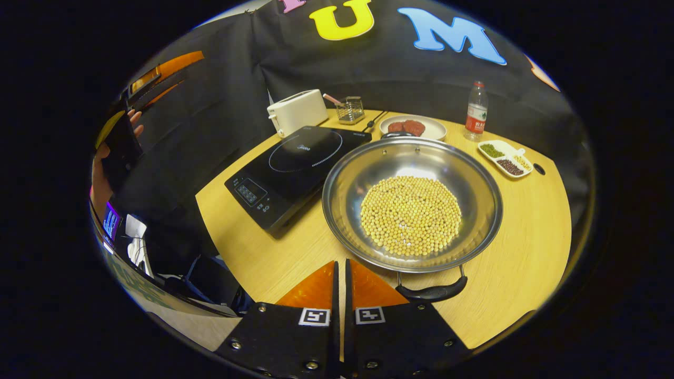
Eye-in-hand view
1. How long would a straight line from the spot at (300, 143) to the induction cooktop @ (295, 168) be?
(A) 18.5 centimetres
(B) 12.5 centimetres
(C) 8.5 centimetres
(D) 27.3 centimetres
(B)
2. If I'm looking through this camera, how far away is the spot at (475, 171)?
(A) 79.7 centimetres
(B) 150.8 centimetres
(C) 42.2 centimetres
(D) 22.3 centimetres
(D)
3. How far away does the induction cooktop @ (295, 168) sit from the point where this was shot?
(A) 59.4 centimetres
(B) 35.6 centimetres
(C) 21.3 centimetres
(B)
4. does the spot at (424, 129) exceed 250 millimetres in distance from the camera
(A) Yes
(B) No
(A)
